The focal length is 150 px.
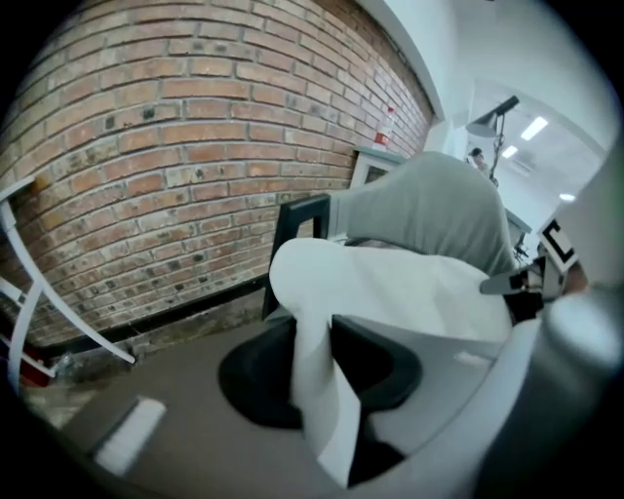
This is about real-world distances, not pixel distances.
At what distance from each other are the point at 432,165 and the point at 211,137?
1.853ft

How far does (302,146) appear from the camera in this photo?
1.585 feet

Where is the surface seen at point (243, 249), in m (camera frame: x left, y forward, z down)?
(0.290, 0.571, 0.019)

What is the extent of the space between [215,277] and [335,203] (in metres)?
0.58

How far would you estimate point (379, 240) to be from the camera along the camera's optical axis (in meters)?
0.38

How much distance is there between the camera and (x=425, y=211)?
30.8 cm

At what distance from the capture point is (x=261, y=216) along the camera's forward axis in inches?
21.58

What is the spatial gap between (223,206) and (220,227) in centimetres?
7.9

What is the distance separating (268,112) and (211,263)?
1.853 feet

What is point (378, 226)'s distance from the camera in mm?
348

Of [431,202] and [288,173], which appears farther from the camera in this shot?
[288,173]

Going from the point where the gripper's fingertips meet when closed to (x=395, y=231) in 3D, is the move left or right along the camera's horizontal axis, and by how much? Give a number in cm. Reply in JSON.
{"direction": "right", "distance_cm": 20.0}

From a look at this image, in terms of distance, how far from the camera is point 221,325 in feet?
1.90

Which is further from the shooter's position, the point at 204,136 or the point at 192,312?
the point at 192,312

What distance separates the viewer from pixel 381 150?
602 millimetres

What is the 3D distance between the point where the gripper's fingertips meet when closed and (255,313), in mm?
696

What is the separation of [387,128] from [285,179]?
54.2 centimetres

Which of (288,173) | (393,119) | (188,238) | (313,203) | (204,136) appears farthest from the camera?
(393,119)

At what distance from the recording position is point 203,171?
33.1 centimetres

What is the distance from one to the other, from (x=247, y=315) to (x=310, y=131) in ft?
2.79

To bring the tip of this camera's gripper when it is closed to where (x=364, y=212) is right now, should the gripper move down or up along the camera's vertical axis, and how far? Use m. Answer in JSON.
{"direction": "up", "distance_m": 0.125}

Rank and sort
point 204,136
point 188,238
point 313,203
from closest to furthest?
point 313,203
point 204,136
point 188,238

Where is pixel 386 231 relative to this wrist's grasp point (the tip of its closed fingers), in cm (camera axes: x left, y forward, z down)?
(-17.7, 24.4, -8.6)

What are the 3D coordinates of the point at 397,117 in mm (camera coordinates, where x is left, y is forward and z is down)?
(-532, 692, -815)

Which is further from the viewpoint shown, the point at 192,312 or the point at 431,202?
the point at 192,312

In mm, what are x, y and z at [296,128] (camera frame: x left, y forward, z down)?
(59, 427, -399)

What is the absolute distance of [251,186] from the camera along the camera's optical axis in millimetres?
454
